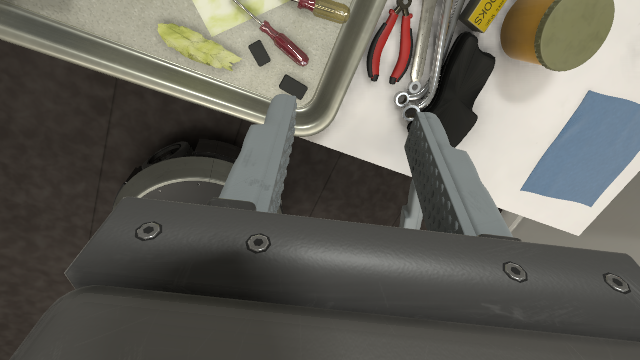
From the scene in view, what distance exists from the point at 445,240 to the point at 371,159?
37.7 centimetres

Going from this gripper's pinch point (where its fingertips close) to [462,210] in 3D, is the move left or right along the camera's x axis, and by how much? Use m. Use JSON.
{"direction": "right", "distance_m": 0.027}

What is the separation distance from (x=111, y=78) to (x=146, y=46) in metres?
0.848

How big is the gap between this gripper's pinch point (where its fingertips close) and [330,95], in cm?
22.4

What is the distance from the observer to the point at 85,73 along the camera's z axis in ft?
3.221

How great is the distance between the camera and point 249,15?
327mm

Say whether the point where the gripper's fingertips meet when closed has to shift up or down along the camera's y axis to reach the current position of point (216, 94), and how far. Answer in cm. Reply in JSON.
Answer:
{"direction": "up", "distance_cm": 6.5}

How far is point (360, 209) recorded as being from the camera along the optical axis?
142.3cm

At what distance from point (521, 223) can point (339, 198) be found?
874 mm

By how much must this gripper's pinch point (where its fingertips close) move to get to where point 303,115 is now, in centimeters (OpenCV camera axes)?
(-3.5, -5.0, 23.1)

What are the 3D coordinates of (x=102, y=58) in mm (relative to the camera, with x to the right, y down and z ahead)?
(-207, -116, 304)

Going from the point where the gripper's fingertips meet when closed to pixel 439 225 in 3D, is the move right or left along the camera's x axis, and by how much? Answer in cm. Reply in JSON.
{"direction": "right", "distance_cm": 2.4}

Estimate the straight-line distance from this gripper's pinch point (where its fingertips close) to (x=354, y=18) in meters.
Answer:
0.241

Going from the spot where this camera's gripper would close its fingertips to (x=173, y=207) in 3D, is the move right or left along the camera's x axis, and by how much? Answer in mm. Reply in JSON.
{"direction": "left", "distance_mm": 45}

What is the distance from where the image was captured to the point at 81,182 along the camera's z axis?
114.2 cm

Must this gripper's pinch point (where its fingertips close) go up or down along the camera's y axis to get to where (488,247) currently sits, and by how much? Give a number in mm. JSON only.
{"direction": "down", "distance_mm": 41}

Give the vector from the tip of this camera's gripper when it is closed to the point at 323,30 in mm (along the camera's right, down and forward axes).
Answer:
(-12, -136, 197)

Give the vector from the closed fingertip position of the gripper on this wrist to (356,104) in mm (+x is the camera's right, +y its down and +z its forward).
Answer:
(30, -67, 248)

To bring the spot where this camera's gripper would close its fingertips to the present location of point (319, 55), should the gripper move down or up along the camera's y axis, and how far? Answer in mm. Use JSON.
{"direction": "up", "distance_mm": 113}

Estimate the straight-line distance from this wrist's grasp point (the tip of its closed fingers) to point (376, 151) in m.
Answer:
0.292
